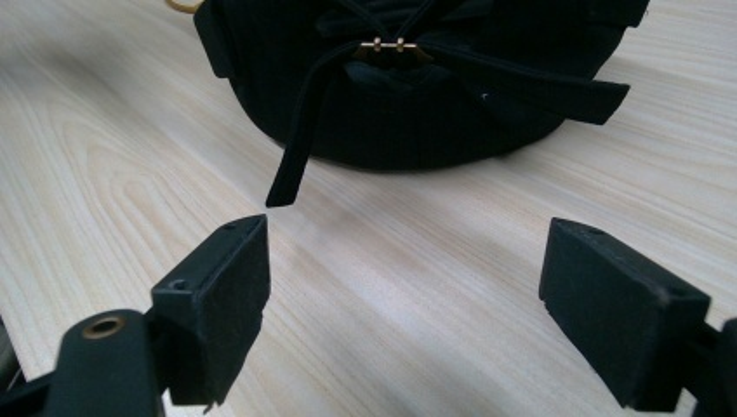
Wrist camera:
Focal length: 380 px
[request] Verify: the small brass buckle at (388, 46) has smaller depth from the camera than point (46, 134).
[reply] yes
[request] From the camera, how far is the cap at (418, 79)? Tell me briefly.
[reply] The cap at (418, 79) is at a depth of 157 millimetres.
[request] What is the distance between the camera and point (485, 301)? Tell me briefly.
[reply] In this image, the depth of point (485, 301) is roughly 142 millimetres.
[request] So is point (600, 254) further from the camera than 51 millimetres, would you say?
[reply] yes
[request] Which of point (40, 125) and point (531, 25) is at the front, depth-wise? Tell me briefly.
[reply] Between point (40, 125) and point (531, 25), the one closer to the camera is point (531, 25).
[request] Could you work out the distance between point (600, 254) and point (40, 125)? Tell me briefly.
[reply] Straight-line distance, point (600, 254) to point (40, 125): 329 millimetres.
